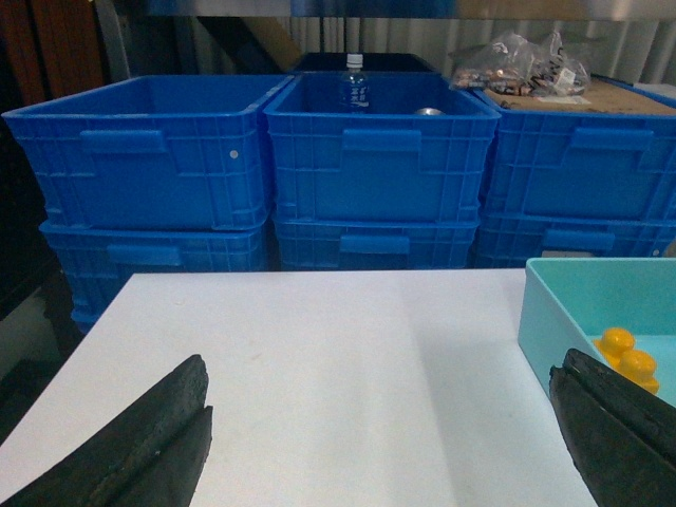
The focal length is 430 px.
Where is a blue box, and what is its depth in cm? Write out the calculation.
Location: (158, 152)
Edge pixels: (25, 153), (270, 153)
Apparent span = 270 - 25 = 245 px
Actual span ≈ 31.3 cm
Depth = focal length · actual span / apparent span = 430 · 31.3 / 245 = 54.9 cm
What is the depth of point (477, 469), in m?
0.344
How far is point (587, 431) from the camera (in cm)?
9.0
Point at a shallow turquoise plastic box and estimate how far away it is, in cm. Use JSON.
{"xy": [576, 298], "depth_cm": 46.3}
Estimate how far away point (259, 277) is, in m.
0.600
